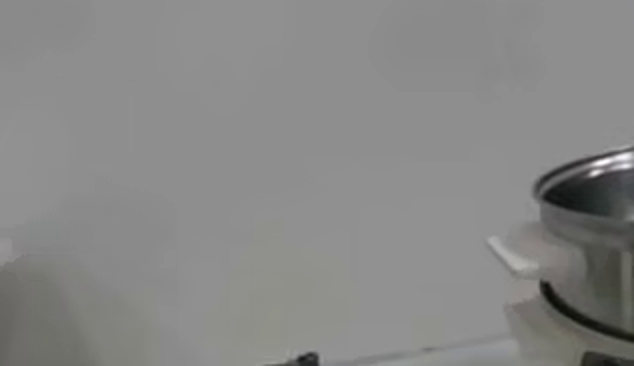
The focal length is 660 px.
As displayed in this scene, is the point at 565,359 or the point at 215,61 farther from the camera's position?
the point at 215,61

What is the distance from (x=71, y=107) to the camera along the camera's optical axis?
702mm

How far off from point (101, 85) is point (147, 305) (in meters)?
0.235

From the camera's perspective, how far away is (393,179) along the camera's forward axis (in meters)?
0.706

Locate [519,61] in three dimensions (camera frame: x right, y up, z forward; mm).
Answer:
(214, 129, 677)

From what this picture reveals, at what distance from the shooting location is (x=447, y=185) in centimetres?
70.6

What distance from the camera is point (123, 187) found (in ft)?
2.350

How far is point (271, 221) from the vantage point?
71.9cm

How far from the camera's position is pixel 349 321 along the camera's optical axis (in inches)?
29.14

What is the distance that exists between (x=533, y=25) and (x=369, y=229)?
27.8 centimetres

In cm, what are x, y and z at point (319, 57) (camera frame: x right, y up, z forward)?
(0.5, 12.8, 68.3)

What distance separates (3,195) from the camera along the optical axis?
722mm

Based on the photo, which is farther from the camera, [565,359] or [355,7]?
[355,7]

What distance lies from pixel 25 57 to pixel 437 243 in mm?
456

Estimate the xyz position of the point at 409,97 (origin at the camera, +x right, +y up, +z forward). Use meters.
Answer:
(0.098, 0.090, 0.688)

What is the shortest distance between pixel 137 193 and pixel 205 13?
7.76 inches

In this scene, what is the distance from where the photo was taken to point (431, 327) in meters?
0.739

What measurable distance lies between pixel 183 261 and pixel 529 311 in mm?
410

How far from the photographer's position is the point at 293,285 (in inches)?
28.88

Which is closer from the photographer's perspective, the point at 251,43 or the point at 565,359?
the point at 565,359

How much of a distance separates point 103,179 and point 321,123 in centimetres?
23.1
